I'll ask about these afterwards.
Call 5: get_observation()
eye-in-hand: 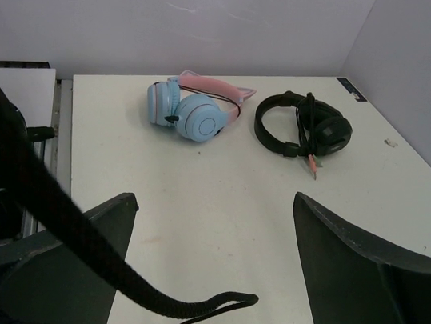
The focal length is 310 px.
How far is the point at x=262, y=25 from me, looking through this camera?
about 71.7 centimeters
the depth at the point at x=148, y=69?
about 72.1 centimeters
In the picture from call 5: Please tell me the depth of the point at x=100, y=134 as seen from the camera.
about 55.0 centimeters
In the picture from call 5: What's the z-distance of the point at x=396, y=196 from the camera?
about 56.9 centimeters
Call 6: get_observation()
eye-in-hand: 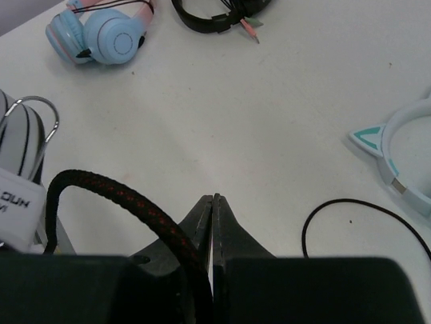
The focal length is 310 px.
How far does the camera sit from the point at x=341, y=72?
about 47.4 centimeters
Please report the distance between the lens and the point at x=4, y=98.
about 17.0 centimeters
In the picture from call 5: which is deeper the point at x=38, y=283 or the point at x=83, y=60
the point at x=83, y=60
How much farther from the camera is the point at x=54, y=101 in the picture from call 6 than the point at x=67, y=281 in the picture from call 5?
44.2 centimeters
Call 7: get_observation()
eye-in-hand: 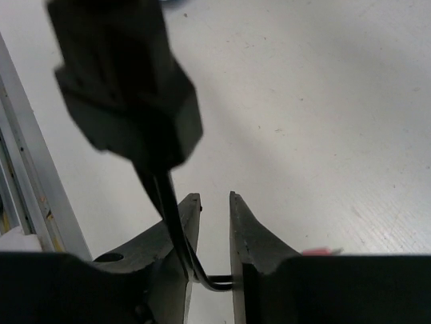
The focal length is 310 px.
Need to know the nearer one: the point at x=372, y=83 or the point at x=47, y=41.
the point at x=372, y=83
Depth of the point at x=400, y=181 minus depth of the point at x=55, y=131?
about -5.7 centimeters
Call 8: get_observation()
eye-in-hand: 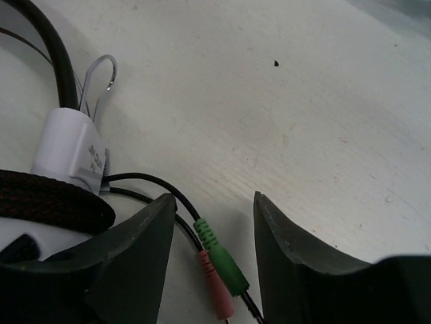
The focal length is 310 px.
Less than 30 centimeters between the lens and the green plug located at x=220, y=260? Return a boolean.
true
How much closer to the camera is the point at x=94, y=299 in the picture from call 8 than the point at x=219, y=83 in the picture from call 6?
43.4 centimeters
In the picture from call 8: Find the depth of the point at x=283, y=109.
about 17.5 centimeters
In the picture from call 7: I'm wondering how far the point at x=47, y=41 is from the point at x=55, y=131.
about 14.0 centimeters
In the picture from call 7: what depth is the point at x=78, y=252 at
about 27.1 centimeters
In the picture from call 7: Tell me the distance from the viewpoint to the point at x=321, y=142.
about 29.5 centimeters
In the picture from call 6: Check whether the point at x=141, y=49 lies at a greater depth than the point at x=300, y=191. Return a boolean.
true
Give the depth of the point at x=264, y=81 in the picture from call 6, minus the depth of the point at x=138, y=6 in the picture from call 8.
30.2 centimeters
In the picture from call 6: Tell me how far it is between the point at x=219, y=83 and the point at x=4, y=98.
about 35.9 centimeters
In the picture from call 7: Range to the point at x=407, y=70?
about 32.6 centimeters
